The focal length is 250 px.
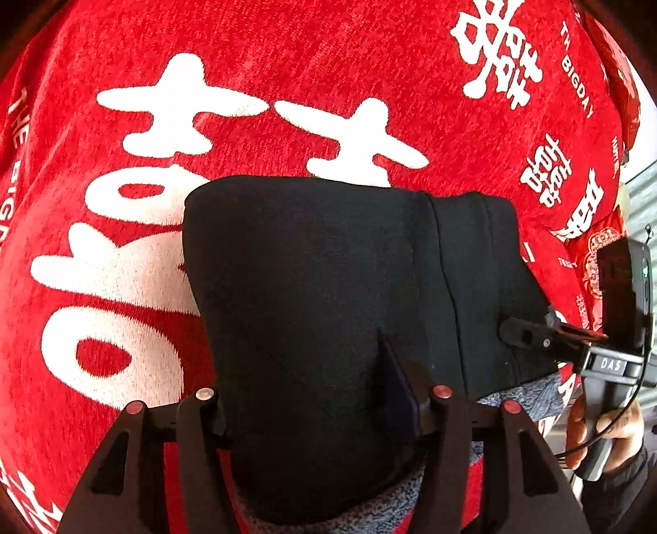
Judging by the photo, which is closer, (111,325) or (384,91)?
(111,325)

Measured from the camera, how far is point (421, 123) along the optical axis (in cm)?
22.4

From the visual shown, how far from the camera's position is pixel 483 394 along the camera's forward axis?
5.03 inches

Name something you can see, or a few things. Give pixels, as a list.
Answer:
- red blanket (288, 62)

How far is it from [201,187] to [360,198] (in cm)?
10.0

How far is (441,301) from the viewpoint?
144mm

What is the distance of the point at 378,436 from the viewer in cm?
9.4

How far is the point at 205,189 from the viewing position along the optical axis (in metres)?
0.135

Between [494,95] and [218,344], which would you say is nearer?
[218,344]

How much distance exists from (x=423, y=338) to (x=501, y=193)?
40.2 centimetres

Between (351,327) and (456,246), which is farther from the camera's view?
(456,246)

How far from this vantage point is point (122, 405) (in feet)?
0.327

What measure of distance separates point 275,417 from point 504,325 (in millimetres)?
157

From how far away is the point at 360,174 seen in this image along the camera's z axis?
24.3 centimetres

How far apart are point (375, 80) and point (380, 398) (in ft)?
0.834

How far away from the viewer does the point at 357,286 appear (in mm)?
127

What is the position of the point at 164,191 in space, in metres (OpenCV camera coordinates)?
(-0.129, -0.072, 0.169)

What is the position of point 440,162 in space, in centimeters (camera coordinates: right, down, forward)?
(14.8, -14.6, 26.8)
